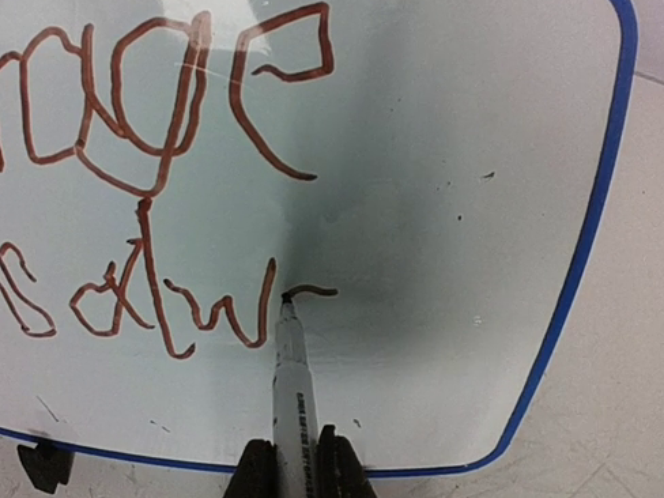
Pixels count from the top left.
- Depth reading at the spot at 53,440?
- About 0.196 m.
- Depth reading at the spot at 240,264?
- About 0.143 m.
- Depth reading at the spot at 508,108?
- About 0.118 m.
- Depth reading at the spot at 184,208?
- About 0.132 m.
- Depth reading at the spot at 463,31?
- About 0.107 m.
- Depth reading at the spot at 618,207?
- About 0.318 m.
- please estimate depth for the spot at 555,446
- Maybe 0.233 m.
